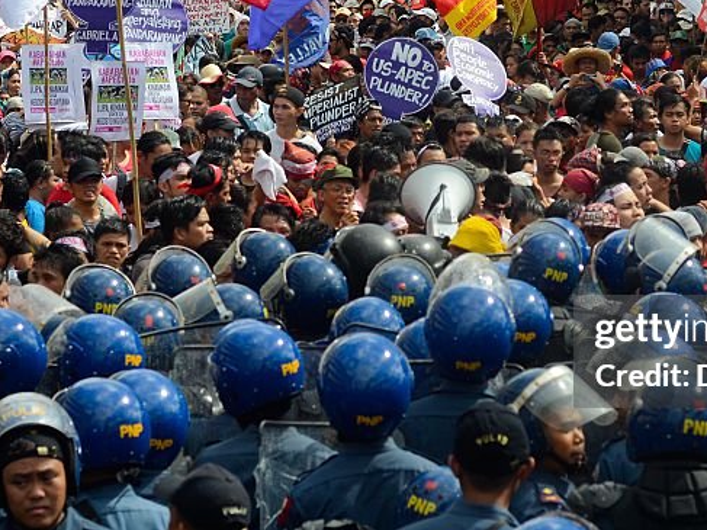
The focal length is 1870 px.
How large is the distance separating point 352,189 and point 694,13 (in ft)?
23.3

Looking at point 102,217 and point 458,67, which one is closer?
point 102,217

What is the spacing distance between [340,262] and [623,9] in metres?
17.4

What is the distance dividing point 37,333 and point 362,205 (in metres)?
4.45

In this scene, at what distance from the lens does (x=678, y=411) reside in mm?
5115

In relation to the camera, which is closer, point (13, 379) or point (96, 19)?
point (13, 379)

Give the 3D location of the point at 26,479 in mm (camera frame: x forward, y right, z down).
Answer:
(4897, -841, 553)

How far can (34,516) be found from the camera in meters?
4.88

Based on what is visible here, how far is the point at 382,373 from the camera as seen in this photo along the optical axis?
5527 millimetres

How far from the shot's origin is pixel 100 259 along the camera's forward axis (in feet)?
30.5

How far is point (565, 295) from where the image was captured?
7807 millimetres

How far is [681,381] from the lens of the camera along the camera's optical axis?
209 inches

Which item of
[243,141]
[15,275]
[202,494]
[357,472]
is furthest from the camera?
[243,141]

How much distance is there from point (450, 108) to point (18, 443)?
8440mm

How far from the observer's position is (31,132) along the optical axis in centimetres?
1379

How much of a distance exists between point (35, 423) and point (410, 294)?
2.71 m

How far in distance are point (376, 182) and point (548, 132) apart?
1.36m

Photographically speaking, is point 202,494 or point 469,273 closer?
point 202,494

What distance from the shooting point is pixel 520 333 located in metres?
6.75

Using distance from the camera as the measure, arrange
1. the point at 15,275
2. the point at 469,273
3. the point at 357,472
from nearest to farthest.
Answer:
the point at 357,472
the point at 469,273
the point at 15,275

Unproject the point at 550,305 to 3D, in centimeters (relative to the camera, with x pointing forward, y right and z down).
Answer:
(780, 82, 17)

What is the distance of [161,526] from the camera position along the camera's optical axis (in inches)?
211

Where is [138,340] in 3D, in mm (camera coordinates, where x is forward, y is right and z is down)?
(6669, -758, 266)
